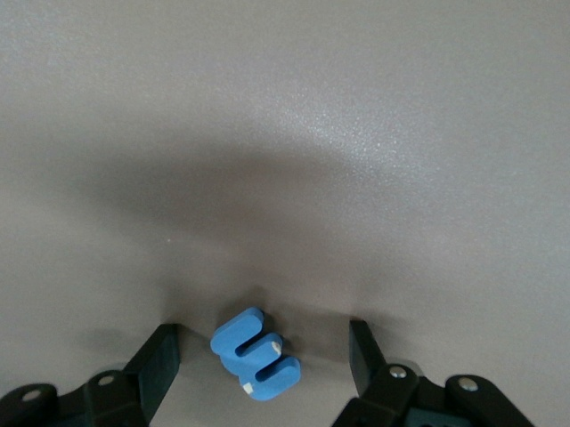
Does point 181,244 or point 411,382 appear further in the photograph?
point 181,244

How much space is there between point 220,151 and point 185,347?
8.3cm

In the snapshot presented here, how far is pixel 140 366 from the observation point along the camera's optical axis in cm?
11.9

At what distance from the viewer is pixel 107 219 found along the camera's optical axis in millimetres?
138

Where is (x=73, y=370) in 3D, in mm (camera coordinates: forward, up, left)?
(147, -67, 92)

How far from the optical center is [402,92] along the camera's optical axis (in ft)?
0.43

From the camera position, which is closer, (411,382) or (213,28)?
(411,382)

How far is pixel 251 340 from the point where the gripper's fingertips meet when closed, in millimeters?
22

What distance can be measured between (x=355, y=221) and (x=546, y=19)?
4.04 inches

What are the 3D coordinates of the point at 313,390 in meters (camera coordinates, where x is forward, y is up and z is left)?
(0.148, -0.076, -0.012)

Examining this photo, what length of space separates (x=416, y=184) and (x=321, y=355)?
0.266ft

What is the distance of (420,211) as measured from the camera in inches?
5.40

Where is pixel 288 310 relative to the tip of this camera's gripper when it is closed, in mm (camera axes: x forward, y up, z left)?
(-21, 20, -11)

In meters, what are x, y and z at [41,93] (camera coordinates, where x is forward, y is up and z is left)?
(0.131, 0.047, 0.094)

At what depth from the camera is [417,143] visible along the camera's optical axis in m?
0.13

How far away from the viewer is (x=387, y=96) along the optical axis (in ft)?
0.43

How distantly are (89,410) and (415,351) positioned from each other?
121 millimetres

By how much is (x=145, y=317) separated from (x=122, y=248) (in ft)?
0.10

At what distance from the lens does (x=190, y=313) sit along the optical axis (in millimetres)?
143

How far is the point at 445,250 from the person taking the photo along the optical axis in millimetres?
139

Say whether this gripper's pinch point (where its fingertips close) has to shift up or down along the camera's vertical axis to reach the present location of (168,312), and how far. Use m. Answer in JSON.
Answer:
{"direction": "up", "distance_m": 0.019}

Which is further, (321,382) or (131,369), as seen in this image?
(321,382)

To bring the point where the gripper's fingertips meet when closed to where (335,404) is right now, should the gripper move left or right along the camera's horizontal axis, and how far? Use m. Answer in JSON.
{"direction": "right", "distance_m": 0.032}

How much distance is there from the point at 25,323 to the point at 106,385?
0.07 m

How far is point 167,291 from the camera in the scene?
0.465 feet
